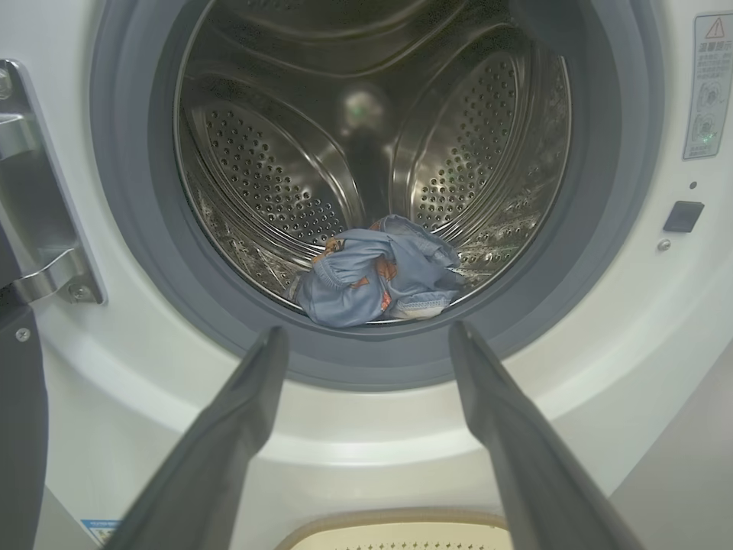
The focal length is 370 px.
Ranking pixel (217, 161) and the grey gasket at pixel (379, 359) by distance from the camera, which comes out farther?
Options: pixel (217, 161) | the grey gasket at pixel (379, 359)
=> pixel (217, 161)
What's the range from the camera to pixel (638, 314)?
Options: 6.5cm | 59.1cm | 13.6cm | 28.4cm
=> 28.4cm
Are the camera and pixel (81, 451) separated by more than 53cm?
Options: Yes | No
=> No
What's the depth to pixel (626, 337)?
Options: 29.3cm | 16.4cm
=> 29.3cm
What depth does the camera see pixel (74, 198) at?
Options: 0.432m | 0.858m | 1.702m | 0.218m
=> 0.218m
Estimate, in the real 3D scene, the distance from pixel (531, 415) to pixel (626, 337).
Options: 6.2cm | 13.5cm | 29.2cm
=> 29.2cm
